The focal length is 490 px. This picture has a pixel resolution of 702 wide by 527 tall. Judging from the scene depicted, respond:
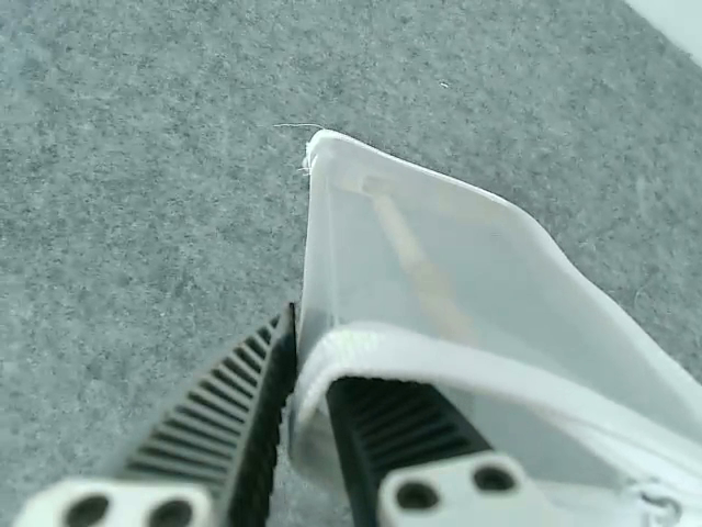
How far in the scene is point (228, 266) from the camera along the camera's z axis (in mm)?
250

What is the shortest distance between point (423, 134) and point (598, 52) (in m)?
0.144

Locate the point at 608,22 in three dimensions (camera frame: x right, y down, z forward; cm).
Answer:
(17.7, -17.0, 34.2)

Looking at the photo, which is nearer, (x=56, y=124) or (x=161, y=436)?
(x=161, y=436)

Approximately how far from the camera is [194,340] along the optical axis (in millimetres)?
243

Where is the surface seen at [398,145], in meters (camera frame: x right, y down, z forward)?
(0.028, -0.073, 0.292)

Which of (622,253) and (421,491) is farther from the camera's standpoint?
(622,253)

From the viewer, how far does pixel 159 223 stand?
250 millimetres

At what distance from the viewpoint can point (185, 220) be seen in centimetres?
25.1

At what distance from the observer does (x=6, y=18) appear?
26.0 centimetres

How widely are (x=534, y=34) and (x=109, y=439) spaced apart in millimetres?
343

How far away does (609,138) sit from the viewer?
32.4cm

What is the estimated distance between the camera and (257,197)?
0.851 feet

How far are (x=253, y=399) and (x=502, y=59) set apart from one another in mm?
298

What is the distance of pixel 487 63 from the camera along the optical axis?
0.316 meters

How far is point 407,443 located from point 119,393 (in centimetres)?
19.4
